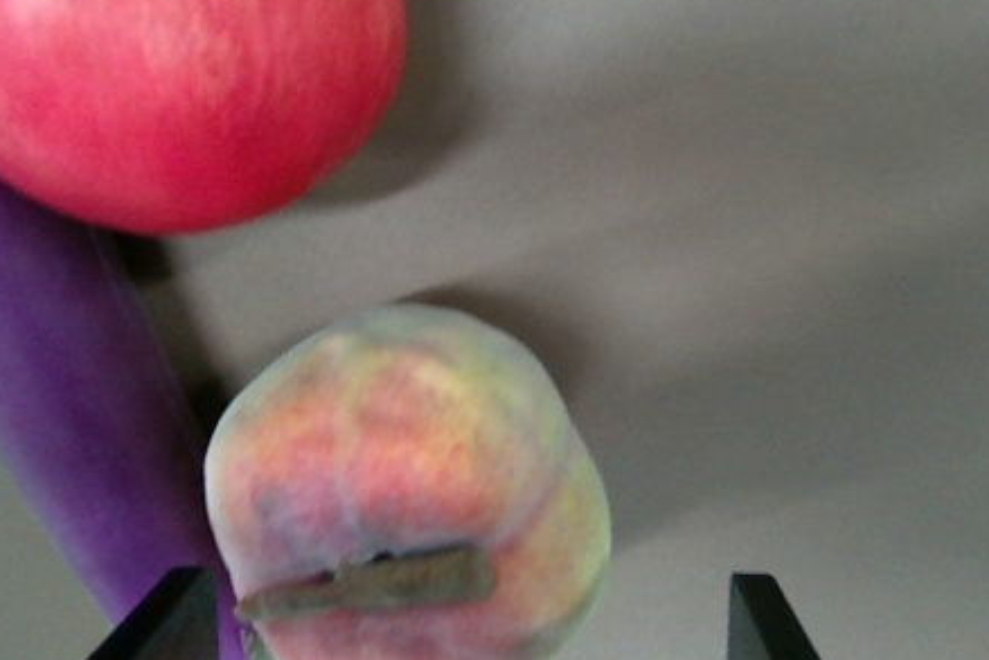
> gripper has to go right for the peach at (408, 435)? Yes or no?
No.
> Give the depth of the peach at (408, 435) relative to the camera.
The camera is 14.2 cm from the peach at (408, 435).
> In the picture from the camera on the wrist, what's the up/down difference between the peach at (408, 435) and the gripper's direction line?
Shift 3.6 cm up to line up.
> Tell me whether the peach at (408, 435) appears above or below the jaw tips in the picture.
In the picture, the peach at (408, 435) is above the jaw tips.
